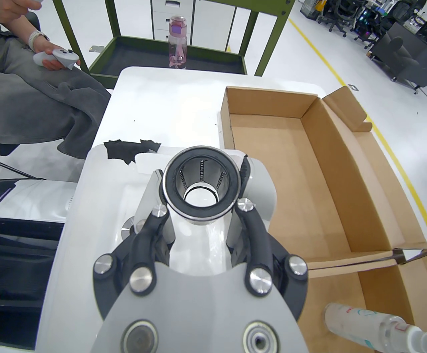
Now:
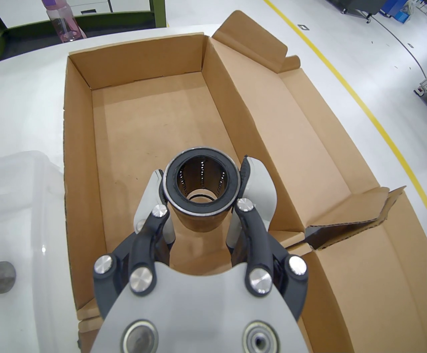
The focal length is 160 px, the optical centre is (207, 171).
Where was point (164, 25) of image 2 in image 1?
[261, 74]
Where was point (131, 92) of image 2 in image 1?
[251, 121]
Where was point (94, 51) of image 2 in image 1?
[245, 90]
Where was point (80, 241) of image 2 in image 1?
hidden
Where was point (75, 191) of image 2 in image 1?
hidden
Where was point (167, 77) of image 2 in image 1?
[276, 117]
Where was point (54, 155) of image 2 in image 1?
hidden
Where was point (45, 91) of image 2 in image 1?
[186, 103]
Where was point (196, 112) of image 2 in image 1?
[298, 149]
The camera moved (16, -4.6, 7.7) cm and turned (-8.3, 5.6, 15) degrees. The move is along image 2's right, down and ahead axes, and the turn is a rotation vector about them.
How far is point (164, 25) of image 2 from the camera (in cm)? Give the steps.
In image 1: (261, 74)
Lens distortion: too large to triangulate
Depth by eye ~ 42.7 cm
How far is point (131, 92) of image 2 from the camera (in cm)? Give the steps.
In image 1: (251, 121)
Lens distortion: small
Without the rotation = (251, 121) rotated by (8.3, -5.6, -15) degrees = (219, 87)
Shift in x = 219 - 131 = 88 px
Pixels from centre = 219 - 207 = 12 px
Depth = (focal length * move right - pixels from centre * move ahead) / shift = (160 * 16 - 12 * 7.7) / 88 = (2560 - 92.4) / 88 = 2467.6 / 88 = 28.0 cm
